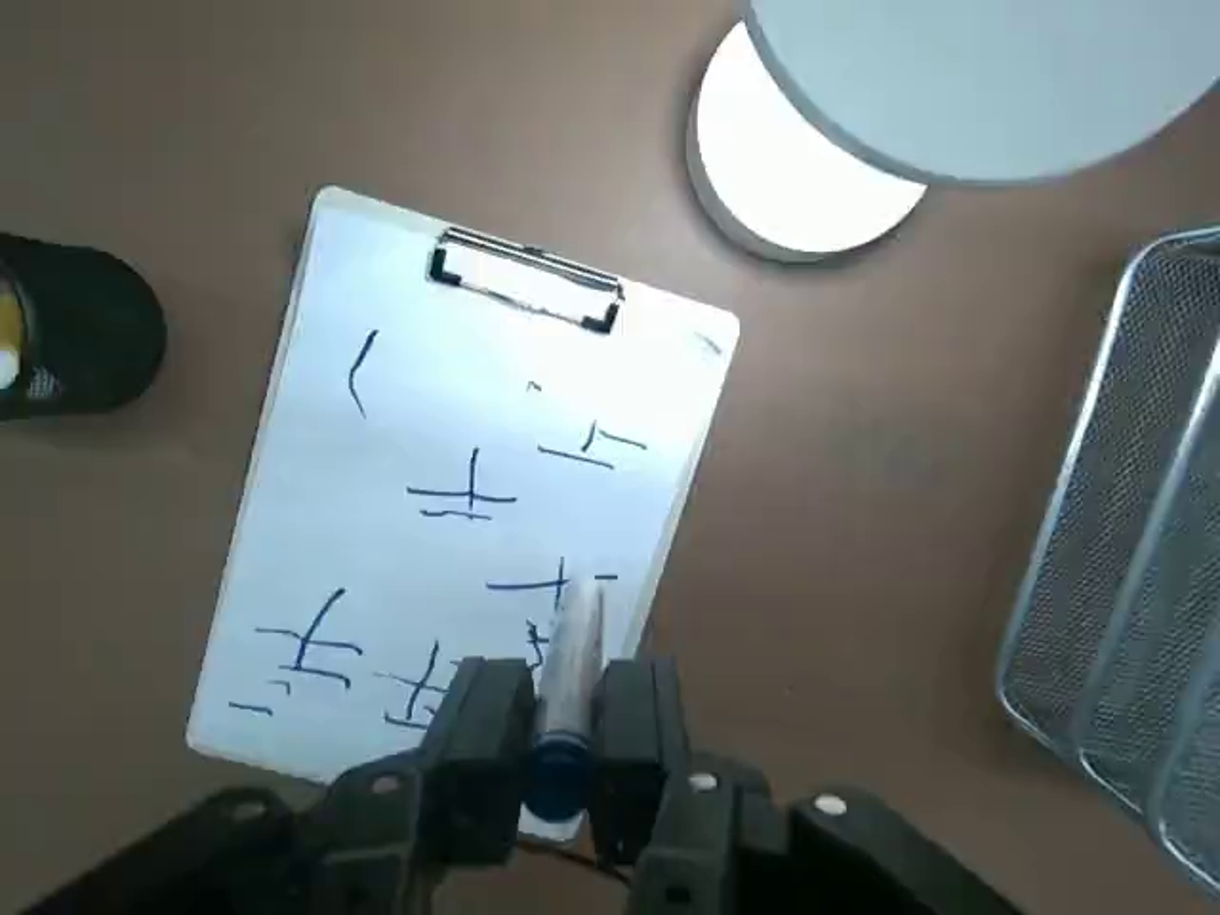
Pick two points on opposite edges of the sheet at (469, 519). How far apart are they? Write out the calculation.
True size ~ 22.3 cm
Endpoints: (247, 465), (662, 566)
Apparent size = sqrt((662 - 247)**2 + (566 - 465)**2) = 427 px
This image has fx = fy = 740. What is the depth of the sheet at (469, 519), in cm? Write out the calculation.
Depth = focal length * true size / apparent size = 740 * 22.3 / 427 = 38.6 cm
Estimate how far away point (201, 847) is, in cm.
8.6
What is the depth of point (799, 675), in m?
0.41
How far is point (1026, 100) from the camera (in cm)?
15.7
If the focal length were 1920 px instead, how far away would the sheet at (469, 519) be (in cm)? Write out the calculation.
Depth = focal length * true size / apparent size = 1920 * 22.3 / 427 = 100.3 cm
